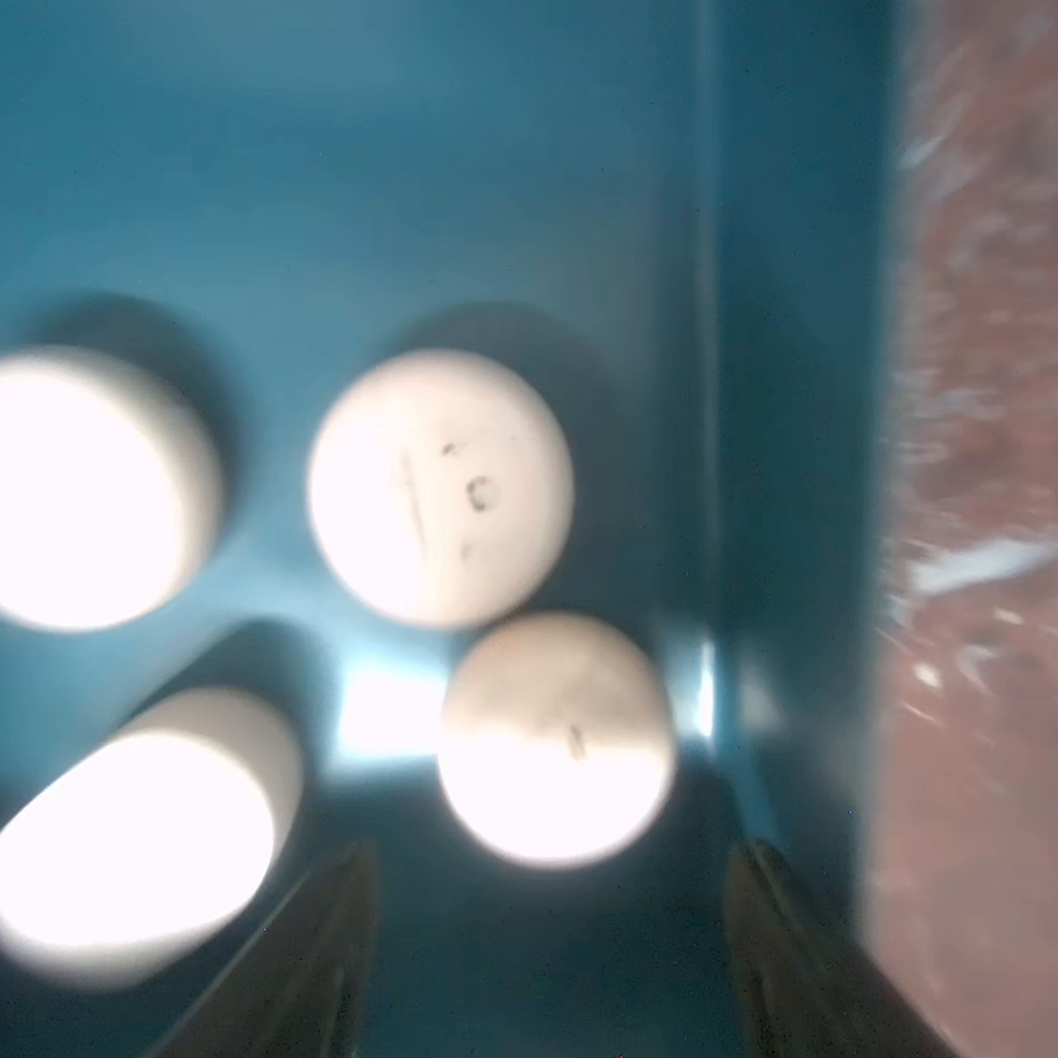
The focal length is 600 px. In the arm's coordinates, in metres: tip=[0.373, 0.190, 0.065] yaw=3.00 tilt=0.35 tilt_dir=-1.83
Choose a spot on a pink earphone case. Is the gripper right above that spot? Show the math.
Pink earphone case: at (556, 738)
Where the gripper would land: (545, 783)
Gap right in the image ≈ 0.002 m
Gap up in the image ≈ 0.009 m
Image right, in the arm's axes = (cos(yaw), sin(yaw)) = (cos(3.00), sin(3.00)) = (-0.990, 0.141)
Image up, in the arm's axes = (-sin(yaw), cos(yaw)) = (-0.141, -0.990)
Move = gap right × image right + gap up × image up = 0.002 × (-0.990, 0.141) + 0.009 × (-0.141, -0.990) = (-0.003, -0.009) m
Goal = tip + move = (0.373, 0.190) + (-0.003, -0.009) = (0.370, 0.181) m
Length of the move = √((-0.003)² + (-0.009)²) = 0.009 m
Lined up (within 0.02 m)? 0.009 < 0.02, so yes
